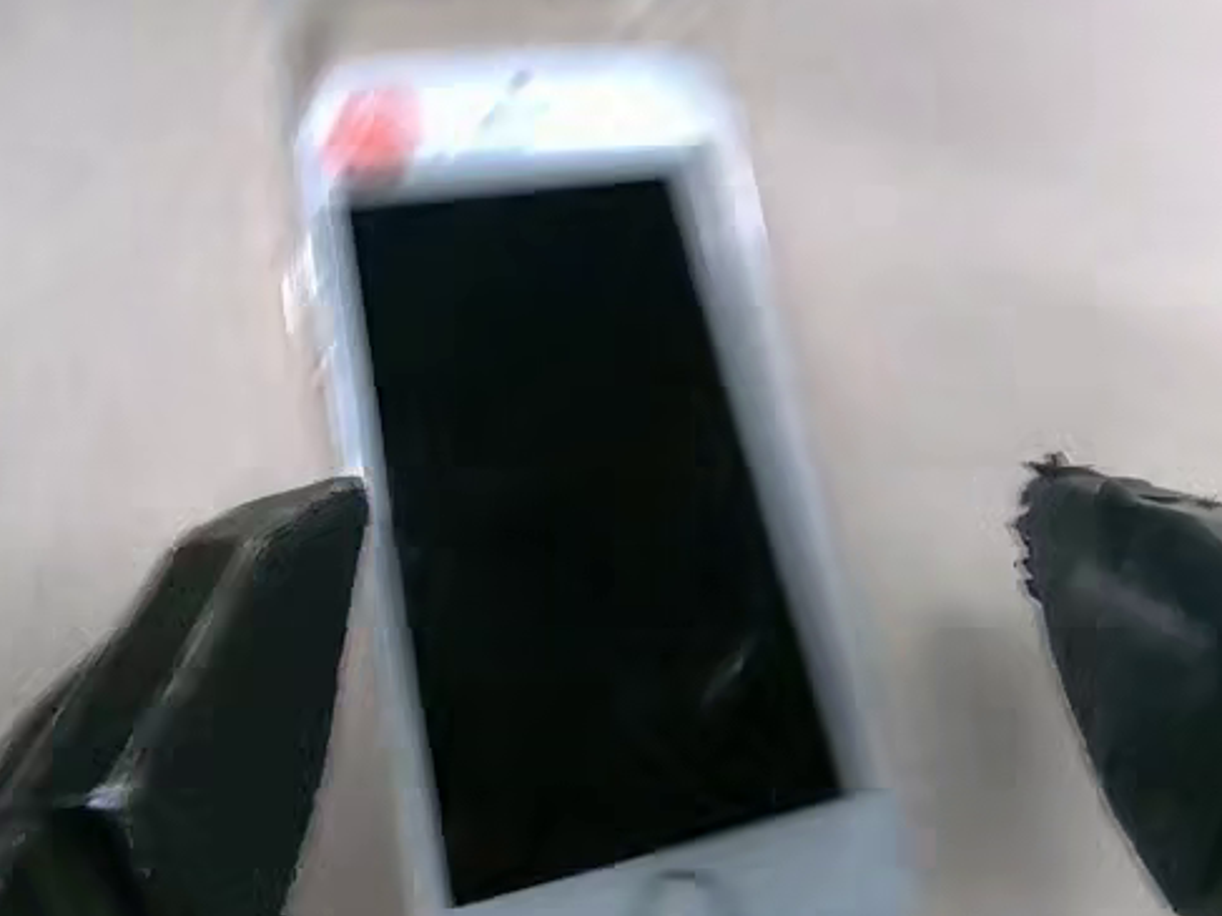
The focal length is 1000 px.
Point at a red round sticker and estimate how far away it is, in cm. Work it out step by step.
Position in the image: (372, 139)
Opposite edges: (329, 133), (417, 133)
Size in the image = 417 − 329 = 88 px
True size ≈ 1.2 cm
Depth = focal length × true size / size in the image = 1000 × 1.2 / 88 = 13.6 cm
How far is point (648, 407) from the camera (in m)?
0.135
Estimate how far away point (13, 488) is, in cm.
12.0
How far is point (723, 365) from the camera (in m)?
0.140
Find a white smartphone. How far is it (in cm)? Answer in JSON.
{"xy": [651, 821], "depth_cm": 11.8}
